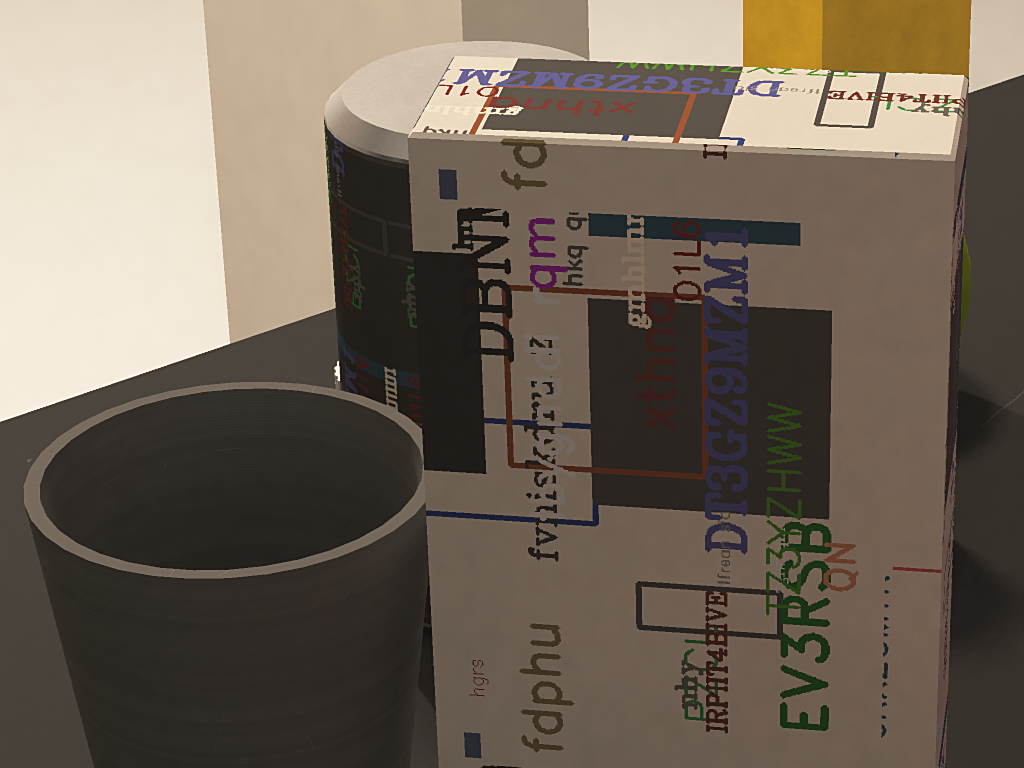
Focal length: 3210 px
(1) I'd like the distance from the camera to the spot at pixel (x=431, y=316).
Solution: around 21.7 inches
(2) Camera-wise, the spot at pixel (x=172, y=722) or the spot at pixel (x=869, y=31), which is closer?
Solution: the spot at pixel (x=172, y=722)
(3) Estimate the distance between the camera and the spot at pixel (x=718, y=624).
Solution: around 22.4 inches
